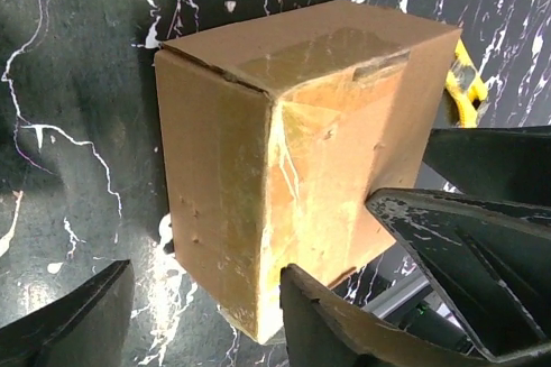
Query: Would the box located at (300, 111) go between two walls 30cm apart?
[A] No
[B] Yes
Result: B
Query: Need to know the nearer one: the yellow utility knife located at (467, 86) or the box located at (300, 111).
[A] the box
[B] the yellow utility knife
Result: A
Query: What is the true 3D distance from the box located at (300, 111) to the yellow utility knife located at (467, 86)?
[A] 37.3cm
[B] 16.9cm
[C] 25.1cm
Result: C
